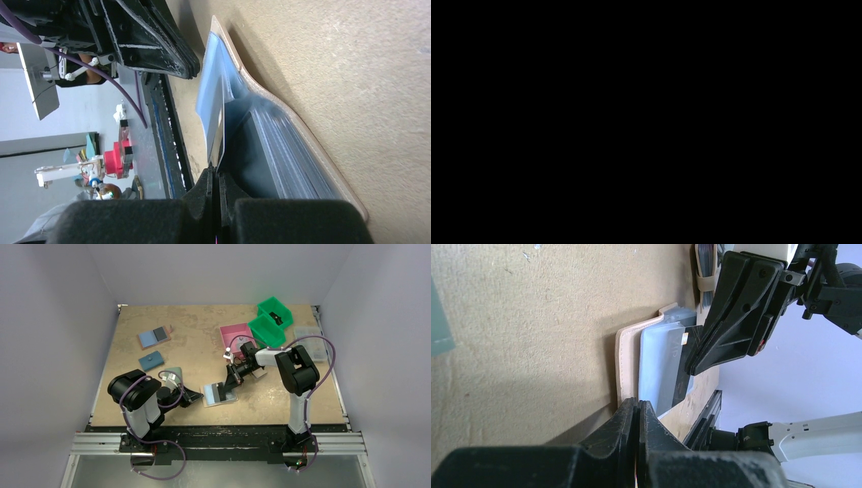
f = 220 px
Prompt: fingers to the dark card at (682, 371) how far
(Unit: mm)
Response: roughly 91 millimeters

